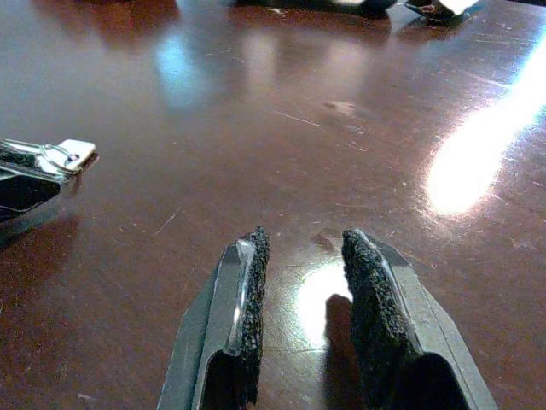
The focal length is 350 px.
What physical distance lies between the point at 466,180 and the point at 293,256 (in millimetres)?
92

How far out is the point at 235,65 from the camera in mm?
264

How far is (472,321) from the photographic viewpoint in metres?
0.106

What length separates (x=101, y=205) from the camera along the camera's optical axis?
144mm

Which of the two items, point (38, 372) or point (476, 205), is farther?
point (476, 205)

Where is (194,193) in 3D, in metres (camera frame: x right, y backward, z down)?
(-0.034, -0.151, -0.003)

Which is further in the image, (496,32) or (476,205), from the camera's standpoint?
(496,32)

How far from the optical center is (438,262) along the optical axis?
0.403 ft

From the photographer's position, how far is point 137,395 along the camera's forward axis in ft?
0.292

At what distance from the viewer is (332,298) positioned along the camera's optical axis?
0.113 meters

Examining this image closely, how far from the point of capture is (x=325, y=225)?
5.37 inches

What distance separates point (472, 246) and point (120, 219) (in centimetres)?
13.5

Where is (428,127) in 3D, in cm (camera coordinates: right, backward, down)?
(8.8, -19.4, -4.1)

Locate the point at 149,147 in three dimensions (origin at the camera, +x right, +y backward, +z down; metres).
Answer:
(-0.064, -0.179, -0.028)

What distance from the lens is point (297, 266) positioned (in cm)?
12.2

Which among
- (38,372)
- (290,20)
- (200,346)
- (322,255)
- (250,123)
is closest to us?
(200,346)

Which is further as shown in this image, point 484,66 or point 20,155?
point 484,66

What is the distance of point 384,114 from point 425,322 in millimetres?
163

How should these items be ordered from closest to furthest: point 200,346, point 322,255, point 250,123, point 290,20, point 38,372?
1. point 200,346
2. point 38,372
3. point 322,255
4. point 250,123
5. point 290,20

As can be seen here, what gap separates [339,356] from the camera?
0.099 metres

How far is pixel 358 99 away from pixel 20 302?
200mm

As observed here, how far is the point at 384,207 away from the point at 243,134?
0.087 metres

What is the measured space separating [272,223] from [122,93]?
156 millimetres
